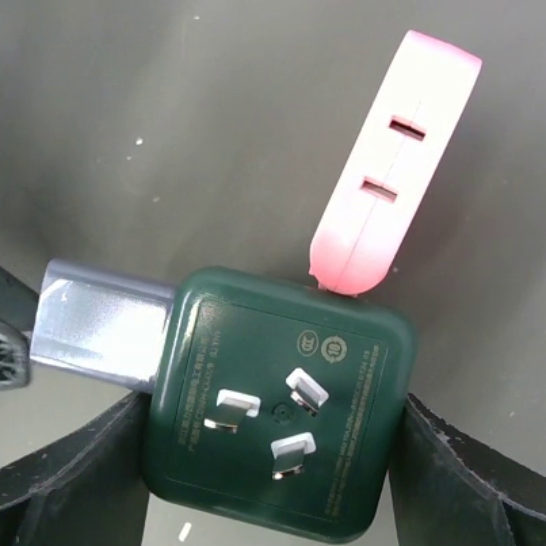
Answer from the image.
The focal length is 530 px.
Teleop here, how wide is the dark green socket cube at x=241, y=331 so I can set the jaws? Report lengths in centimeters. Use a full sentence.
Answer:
Width-wise, the dark green socket cube at x=241, y=331 comes in at 5.5 centimeters.
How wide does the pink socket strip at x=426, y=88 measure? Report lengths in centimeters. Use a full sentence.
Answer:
To grasp the pink socket strip at x=426, y=88, the gripper must open about 1.7 centimeters.
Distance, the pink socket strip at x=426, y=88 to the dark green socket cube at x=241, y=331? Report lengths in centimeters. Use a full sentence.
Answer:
A string stretched from the pink socket strip at x=426, y=88 to the dark green socket cube at x=241, y=331 would measure 6.3 centimeters.
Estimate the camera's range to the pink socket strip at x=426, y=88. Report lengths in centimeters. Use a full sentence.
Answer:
The scene depth at the pink socket strip at x=426, y=88 is 10.7 centimeters.
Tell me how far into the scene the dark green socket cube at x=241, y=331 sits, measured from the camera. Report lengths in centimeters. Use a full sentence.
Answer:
The dark green socket cube at x=241, y=331 lies at roughly 11.8 centimeters from the camera.
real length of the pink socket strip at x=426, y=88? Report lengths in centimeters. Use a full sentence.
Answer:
The estimated length of the pink socket strip at x=426, y=88 is 5.5 centimeters.
